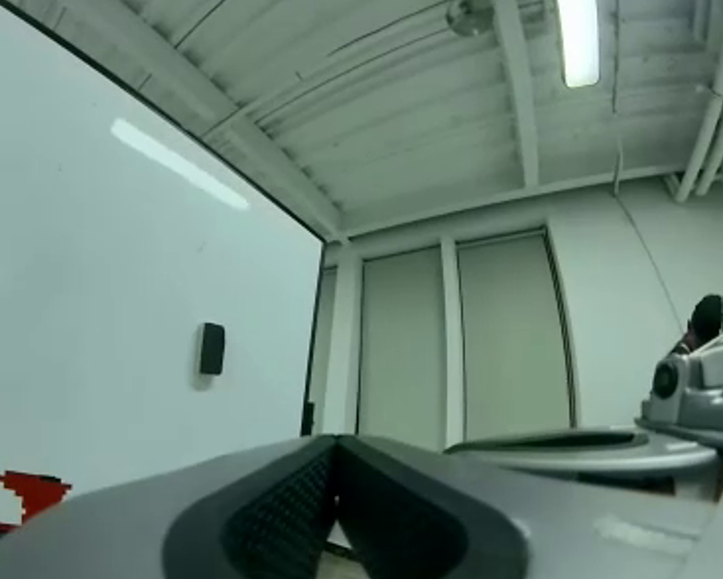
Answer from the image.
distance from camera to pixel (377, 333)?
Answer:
2.16 m
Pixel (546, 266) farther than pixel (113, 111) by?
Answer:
1.41 m
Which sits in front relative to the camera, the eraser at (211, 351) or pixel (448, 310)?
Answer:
the eraser at (211, 351)
